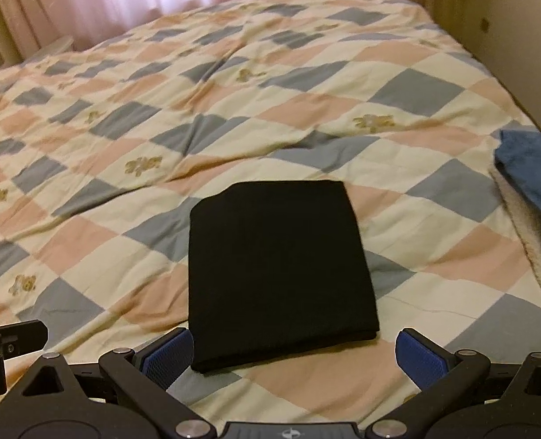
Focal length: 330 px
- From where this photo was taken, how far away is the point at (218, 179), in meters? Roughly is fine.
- The depth is 0.58 m.
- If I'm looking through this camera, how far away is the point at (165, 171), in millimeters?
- Looks like 623 mm.
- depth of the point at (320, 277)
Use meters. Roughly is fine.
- I'd say 0.41 m.
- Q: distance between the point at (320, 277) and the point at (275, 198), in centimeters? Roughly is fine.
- 14 cm
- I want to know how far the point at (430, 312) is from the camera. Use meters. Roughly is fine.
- Estimated at 0.39 m.
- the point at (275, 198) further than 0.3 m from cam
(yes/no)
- yes
